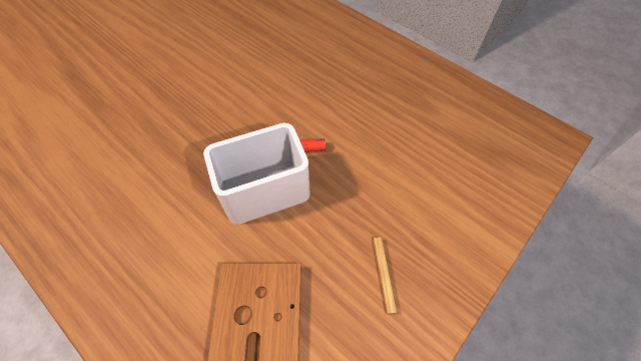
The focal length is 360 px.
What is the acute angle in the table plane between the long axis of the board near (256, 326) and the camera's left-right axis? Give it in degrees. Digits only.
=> 90
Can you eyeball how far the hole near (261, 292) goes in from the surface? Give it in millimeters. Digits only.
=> 7
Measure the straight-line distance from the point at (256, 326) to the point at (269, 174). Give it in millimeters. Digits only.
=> 206
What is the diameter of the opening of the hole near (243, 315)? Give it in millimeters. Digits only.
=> 21
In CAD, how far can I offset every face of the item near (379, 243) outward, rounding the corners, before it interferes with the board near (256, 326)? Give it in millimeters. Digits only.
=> 96
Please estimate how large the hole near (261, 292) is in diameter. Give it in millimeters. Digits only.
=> 14
